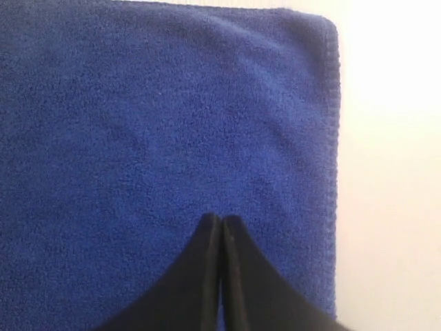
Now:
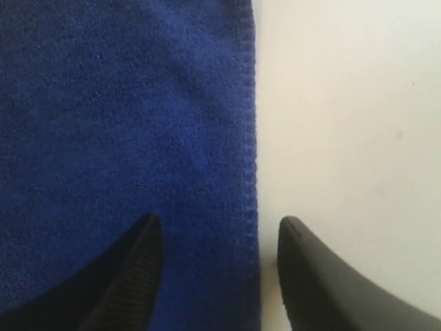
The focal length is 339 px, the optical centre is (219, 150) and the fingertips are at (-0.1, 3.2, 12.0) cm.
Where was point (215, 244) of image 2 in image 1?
[299, 280]
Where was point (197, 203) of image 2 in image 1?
[284, 242]
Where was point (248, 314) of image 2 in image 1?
out of view
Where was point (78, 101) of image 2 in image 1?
[189, 142]
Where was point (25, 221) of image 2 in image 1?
[139, 241]
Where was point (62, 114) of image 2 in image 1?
[175, 152]
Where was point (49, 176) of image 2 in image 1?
[162, 204]
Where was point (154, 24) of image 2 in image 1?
[257, 86]
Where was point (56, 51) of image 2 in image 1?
[174, 99]
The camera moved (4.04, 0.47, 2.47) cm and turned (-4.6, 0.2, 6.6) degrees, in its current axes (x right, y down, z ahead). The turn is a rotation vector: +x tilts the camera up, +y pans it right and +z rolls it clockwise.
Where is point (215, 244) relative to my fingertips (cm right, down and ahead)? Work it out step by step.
Same point in image 1: (299, 280)
Lens distortion: small
Without the rotation = (299, 280) rotated by (4.6, -0.2, -6.6) degrees = (308, 240)
Parallax in x = 308 - 215 = 93 px
Pixels from centre = 308 - 219 = 89 px
Depth = (focal length × move right - pixels from centre × move ahead) / parallax = (339 × 4.04 - 89 × 2.47) / 93 = (1369.56 - 219.83) / 93 = 1149.73 / 93 = 12.4 cm
Right of the camera = (x - centre x) × depth / focal length = (215 - 219) × 12.4 / 339 = -0.1 cm
Down from the camera = (y - centre y) × depth / focal length = (244 - 150) × 12.4 / 339 = 3.4 cm
Offset = (right, down, depth) - fingertips = (-0.1, 3.4, 12.4) - (-0.1, 3.2, 12.0) = (0.0, 0.2, 0.4) cm
Is that point where the fingertips would close? yes
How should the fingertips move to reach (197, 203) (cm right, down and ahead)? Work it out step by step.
Same point in image 1: (284, 242)
Lens distortion: small
Without the rotation = (284, 242) rotated by (4.6, -0.2, -6.6) degrees = (290, 206)
Parallax in x = 290 - 197 = 93 px
Pixels from centre = 290 - 219 = 71 px
Depth = (focal length × move right - pixels from centre × move ahead) / parallax = (339 × 4.04 - 71 × 2.47) / 93 = (1369.56 - 175.37) / 93 = 1194.19 / 93 = 12.8 cm
Right of the camera = (x - centre x) × depth / focal length = (197 - 219) × 12.8 / 339 = -0.8 cm
Down from the camera = (y - centre y) × depth / focal length = (203 - 150) × 12.8 / 339 = 2.0 cm
Offset = (right, down, depth) - fingertips = (-0.8, 2.0, 12.8) - (-0.1, 3.2, 12.0) = (-0.7, -1.2, 0.8) cm
Is that point where the fingertips would close? maybe
